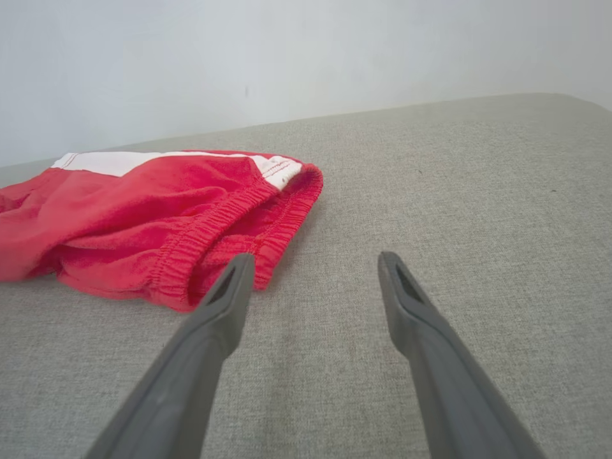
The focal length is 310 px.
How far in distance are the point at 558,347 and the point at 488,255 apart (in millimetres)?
55

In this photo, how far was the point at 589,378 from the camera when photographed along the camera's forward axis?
119 mm

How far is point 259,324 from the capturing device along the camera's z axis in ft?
0.537

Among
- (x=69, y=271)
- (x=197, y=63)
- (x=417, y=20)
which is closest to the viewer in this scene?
(x=69, y=271)

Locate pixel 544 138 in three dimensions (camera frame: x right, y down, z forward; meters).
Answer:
(0.204, -0.078, 0.252)

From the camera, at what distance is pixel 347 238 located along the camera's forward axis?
0.195m

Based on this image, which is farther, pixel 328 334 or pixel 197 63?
pixel 197 63

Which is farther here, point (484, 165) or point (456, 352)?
point (484, 165)

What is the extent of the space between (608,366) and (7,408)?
0.281m

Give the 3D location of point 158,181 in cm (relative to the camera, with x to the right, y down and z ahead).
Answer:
(-8.6, -2.8, 18.9)

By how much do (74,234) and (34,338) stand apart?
0.068 m

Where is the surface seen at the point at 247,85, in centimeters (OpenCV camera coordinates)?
(-9.1, -22.3, 48.9)

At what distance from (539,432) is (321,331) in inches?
3.80

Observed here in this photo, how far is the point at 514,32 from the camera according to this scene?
413 mm

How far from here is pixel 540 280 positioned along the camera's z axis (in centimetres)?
15.3

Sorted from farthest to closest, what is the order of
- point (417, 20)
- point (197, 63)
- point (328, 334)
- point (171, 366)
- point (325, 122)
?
1. point (197, 63)
2. point (417, 20)
3. point (325, 122)
4. point (328, 334)
5. point (171, 366)

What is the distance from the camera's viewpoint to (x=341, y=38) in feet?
1.435

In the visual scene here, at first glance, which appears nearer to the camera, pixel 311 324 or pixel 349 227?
pixel 311 324

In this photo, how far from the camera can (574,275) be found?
0.152 metres

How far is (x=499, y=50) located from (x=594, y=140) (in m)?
0.267

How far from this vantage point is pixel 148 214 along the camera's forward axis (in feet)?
0.596

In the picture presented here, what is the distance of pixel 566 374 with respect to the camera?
12.2cm

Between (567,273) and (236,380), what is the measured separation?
175 millimetres
